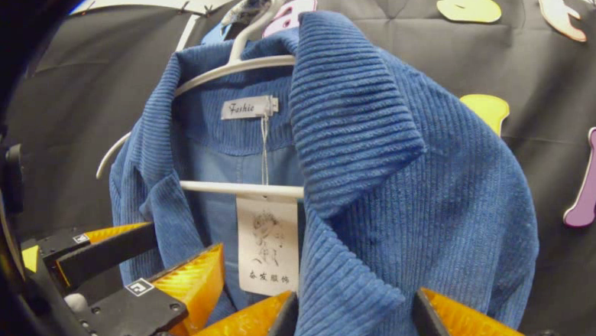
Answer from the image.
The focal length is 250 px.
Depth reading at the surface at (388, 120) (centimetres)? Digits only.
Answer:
8.8
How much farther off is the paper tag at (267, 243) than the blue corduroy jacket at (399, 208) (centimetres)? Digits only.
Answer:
6.1
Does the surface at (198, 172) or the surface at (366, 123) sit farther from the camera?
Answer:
surface at (198, 172)
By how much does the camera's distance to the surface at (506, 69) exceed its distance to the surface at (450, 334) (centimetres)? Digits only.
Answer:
32.6
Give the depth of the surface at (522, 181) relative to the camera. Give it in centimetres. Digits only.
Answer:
8.5
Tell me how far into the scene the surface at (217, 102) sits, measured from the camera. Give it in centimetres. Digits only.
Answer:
18.6
